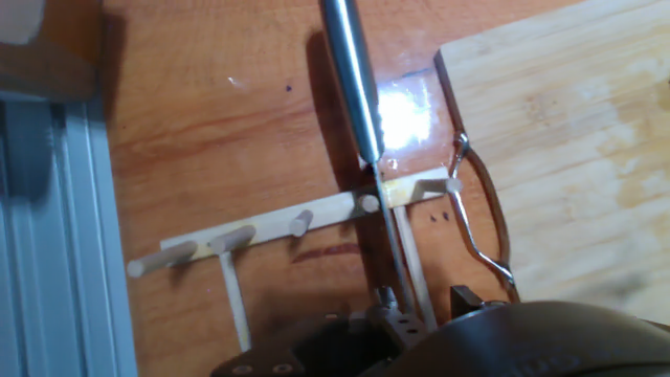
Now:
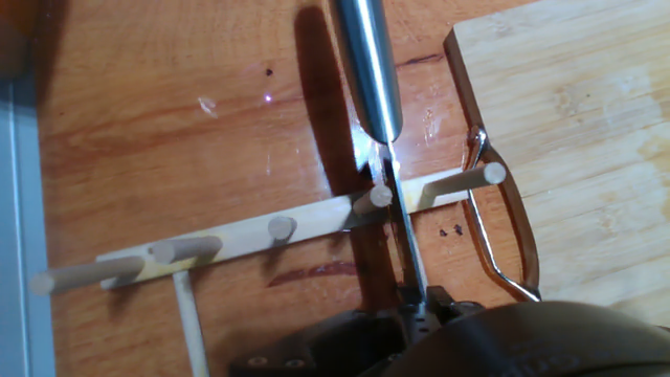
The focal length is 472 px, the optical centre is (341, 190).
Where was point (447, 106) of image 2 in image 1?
[437, 113]
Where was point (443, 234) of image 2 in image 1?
[433, 219]
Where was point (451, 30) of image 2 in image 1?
[438, 51]
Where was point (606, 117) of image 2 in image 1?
[570, 121]
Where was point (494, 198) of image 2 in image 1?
[476, 189]
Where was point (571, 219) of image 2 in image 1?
[537, 207]
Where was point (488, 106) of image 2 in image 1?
[469, 114]
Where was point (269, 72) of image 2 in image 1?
[288, 88]
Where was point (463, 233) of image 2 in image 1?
[449, 218]
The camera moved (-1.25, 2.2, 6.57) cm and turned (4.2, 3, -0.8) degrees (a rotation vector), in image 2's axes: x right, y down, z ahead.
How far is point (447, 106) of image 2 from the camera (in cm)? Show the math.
Same point in image 1: (437, 113)
Lens distortion: small
Without the rotation = (437, 113) rotated by (-4.2, -3, 0.8) degrees = (412, 150)
Disparity in y = 150 - 106 = 44 px
Pixels from centre = 150 - 190 = -40 px
Depth = (focal length * move down - pixels from centre * move ahead) / disparity = (472 * 2.2 - (-40) * 6.57) / 44 = (1038.4 - (-262.8)) / 44 = 1301.2 / 44 = 29.6 cm
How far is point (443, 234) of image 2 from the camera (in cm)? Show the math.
Same point in image 1: (433, 219)
Lens distortion: small
Without the rotation = (433, 219) rotated by (-4.2, -3, 0.8) degrees = (407, 255)
Disparity in x = 407 - 443 = -36 px
Pixels from centre = 407 - 341 = 66 px
Depth = (focal length * move right - pixels from centre * move ahead) / disparity = (472 * (-1.25) - 66 * 6.57) / (-36) = (-590 - 433.62) / (-36) = -1023.62 / (-36) = 28.4 cm
